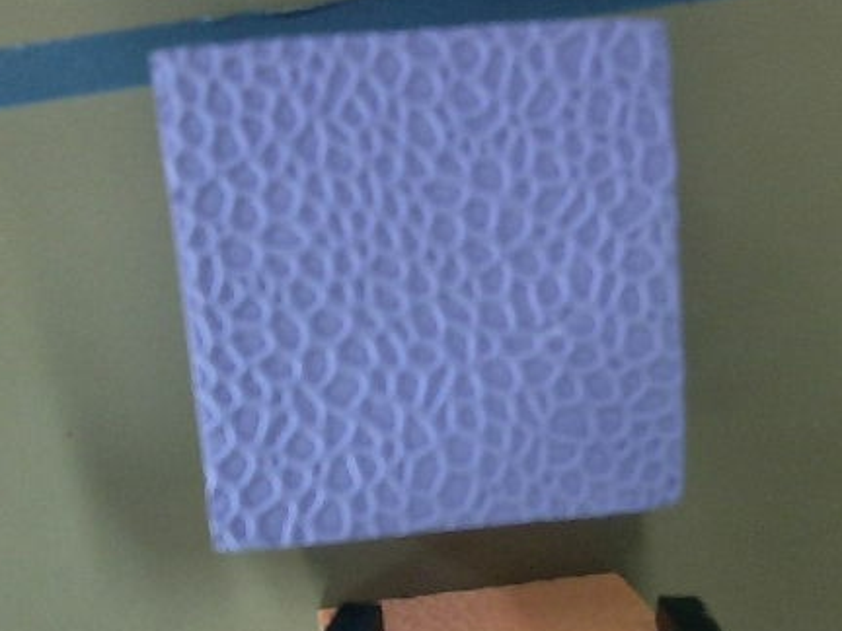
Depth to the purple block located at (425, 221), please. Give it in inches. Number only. 4.2
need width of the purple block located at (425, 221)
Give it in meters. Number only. 0.059
